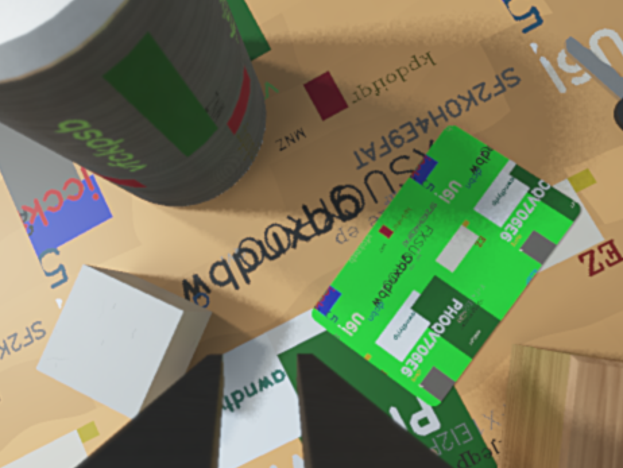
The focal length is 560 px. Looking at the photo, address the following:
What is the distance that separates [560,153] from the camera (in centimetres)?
20.3

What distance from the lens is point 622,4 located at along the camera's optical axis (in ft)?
0.69

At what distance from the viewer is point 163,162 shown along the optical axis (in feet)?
0.51

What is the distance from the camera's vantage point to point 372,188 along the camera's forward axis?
0.21 metres

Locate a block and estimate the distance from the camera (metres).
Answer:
(122, 339), 0.168 metres

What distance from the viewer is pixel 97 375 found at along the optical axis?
167 mm

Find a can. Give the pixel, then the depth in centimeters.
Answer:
(73, 49), 9.3 centimeters

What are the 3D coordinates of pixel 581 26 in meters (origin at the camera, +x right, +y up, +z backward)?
(0.094, 0.073, -0.209)

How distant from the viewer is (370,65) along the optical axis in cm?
21.3

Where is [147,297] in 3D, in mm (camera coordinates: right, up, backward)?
(-51, -20, -169)

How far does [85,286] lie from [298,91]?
10.5 cm

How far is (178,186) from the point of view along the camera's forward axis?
0.586 feet

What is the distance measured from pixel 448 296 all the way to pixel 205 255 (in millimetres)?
89

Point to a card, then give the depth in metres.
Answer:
(444,263), 0.200 metres

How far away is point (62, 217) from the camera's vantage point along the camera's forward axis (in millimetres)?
213

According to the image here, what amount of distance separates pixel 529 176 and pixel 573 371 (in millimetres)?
82

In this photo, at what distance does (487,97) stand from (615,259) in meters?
0.07
